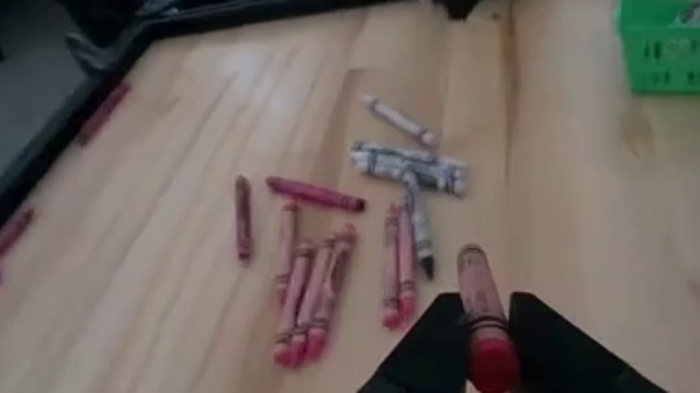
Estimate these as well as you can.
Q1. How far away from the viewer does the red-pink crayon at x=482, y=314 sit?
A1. The depth is 0.094 meters.

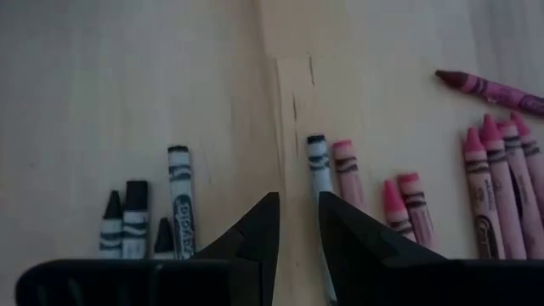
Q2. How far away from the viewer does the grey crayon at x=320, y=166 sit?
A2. The depth is 0.124 meters.

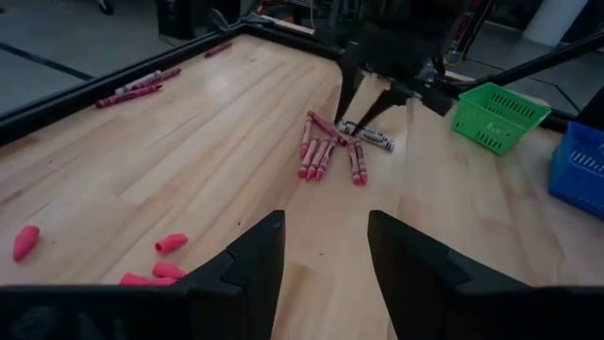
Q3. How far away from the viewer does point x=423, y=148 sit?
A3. The depth is 0.445 meters.

